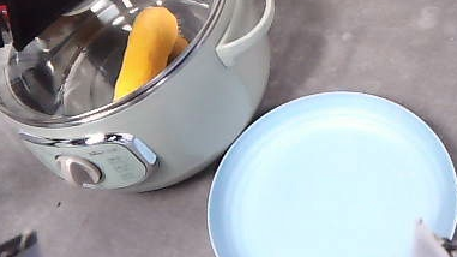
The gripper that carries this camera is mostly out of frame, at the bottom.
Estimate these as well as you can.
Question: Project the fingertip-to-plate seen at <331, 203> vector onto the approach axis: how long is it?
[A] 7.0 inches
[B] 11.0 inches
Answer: [B] 11.0 inches

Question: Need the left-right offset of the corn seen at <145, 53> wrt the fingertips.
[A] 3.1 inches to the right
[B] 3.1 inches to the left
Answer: [B] 3.1 inches to the left

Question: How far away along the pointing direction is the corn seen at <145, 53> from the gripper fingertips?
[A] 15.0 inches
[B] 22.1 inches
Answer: [A] 15.0 inches

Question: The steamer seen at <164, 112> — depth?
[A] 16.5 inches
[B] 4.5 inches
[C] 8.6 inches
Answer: [A] 16.5 inches

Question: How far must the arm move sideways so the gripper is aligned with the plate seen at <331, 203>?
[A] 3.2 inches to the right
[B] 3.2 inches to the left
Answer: [A] 3.2 inches to the right

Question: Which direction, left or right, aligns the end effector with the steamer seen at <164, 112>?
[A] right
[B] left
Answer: [B] left

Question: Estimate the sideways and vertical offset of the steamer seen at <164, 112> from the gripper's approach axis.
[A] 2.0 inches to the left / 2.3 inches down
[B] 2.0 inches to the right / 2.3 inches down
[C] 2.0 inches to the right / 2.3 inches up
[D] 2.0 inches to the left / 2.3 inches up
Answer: [A] 2.0 inches to the left / 2.3 inches down

